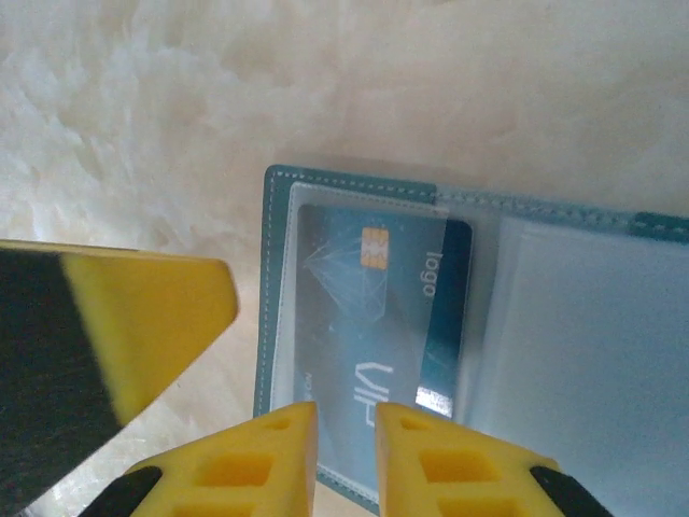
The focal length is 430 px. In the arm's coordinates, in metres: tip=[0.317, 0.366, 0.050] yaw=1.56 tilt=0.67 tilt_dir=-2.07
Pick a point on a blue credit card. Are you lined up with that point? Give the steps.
Blue credit card: pixel (371, 292)
Going straight down, the gripper lands at: (405, 379)
Offset right in the picture ≈ -0.011 m
Offset up in the picture ≈ 0.023 m
Picture right, in the arm's axes = (cos(yaw), sin(yaw)) = (cos(1.56), sin(1.56)) = (0.011, 1.000)
Picture up, in the arm's axes = (-sin(yaw), cos(yaw)) = (-1.000, 0.011)
Move = offset right · picture right + offset up · picture up = -0.011 · (0.011, 1.000) + 0.023 · (-1.000, 0.011) = (-0.023, -0.011) m
Goal = tip + move = (0.317, 0.366) + (-0.023, -0.011) = (0.294, 0.355) m
Distance to move = √((-0.023)² + (-0.011)²) = 0.025 m
Lined up (within 0.02 m)? 0.025 ≥ 0.02, so no
